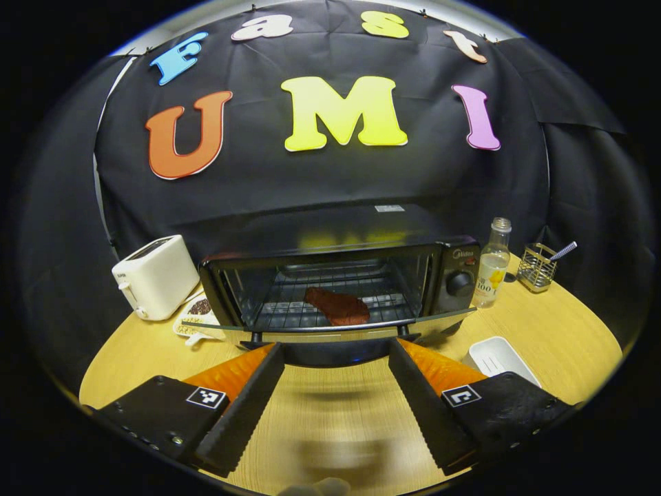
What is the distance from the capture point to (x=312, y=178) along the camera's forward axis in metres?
0.533

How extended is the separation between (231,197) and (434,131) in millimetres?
611

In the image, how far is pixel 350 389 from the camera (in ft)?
0.752

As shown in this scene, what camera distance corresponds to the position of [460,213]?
58.8 cm

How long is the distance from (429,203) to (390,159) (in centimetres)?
18.0

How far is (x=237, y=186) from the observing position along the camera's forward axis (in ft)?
1.696

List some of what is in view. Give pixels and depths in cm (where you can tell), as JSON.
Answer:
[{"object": "round wooden table", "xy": [561, 331]}, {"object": "white toaster", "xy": [156, 275], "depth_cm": 35.5}, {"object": "black electric oven", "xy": [341, 231], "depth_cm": 26.6}, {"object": "dark red steak", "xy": [337, 306], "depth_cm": 29.4}, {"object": "wire holder", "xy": [536, 267]}, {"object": "small bottle", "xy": [494, 263], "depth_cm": 29.6}]

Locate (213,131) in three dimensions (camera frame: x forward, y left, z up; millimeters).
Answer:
(464, 327, 366)

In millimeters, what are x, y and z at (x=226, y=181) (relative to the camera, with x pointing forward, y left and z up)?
(509, 275, 199)

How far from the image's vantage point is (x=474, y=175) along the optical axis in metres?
0.546

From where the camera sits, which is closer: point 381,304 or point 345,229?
point 345,229

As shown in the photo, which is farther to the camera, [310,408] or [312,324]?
[312,324]

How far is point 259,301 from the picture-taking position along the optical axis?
33.3 centimetres

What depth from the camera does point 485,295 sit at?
317 millimetres

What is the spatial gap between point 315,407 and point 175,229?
2.017 feet

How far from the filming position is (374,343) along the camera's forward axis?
0.144 metres

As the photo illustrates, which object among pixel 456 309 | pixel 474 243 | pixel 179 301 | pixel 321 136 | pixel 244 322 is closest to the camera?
pixel 474 243

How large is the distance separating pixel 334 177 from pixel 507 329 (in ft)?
1.779
